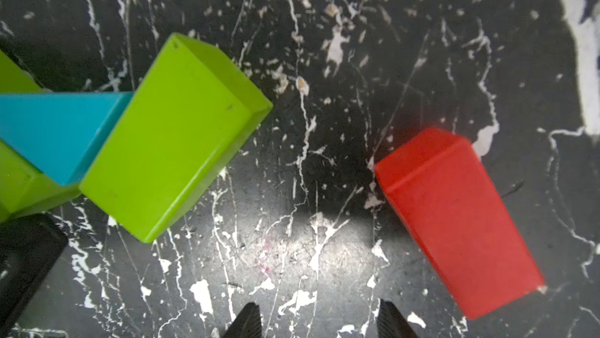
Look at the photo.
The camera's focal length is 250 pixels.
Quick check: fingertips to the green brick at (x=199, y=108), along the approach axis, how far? Roughly 1.0 centimetres ahead of the tips.
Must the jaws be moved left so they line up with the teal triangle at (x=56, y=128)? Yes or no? yes
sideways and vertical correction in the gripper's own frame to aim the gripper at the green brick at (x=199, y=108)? Aligning the claw with the green brick at (x=199, y=108) in the gripper frame takes 3.7 centimetres to the left and 7.1 centimetres up.
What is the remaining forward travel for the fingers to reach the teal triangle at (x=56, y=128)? The teal triangle at (x=56, y=128): 1.2 centimetres.
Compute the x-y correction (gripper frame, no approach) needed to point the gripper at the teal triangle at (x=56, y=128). The gripper should go 8.4 centimetres to the left and 6.5 centimetres up.
